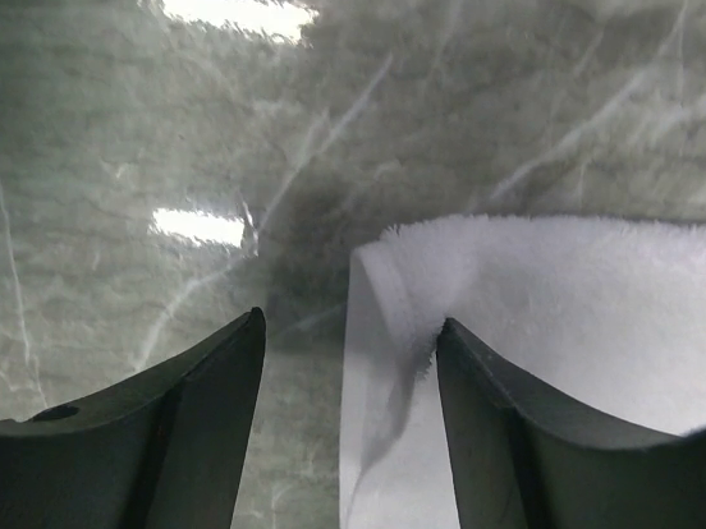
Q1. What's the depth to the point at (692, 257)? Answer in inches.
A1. 5.9 in

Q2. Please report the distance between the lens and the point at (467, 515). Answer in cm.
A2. 10.5 cm

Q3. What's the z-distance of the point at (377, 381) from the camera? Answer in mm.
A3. 166 mm

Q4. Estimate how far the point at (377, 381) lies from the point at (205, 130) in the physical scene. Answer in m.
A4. 0.094 m

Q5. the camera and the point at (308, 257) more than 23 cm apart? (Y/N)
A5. N

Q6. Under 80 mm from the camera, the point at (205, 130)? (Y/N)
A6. N

